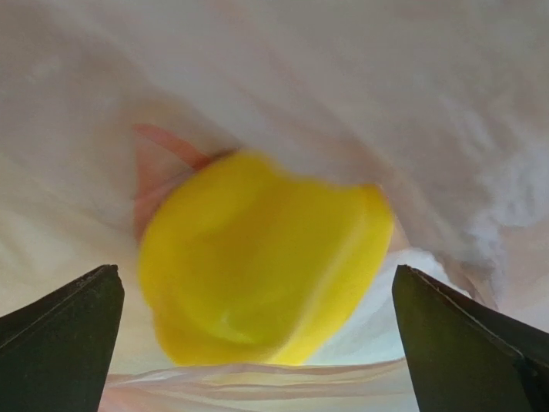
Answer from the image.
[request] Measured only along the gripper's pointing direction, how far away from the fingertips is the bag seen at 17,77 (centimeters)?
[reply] Still 3.3 cm.
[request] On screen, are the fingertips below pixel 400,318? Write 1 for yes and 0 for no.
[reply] 0.
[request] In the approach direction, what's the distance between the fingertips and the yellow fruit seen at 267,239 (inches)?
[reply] 0.8 in.
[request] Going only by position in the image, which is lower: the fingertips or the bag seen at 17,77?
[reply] The fingertips are lower in the image.
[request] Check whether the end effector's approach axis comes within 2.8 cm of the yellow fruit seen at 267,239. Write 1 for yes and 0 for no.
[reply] 1
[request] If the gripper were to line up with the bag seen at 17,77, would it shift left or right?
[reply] Should be left.
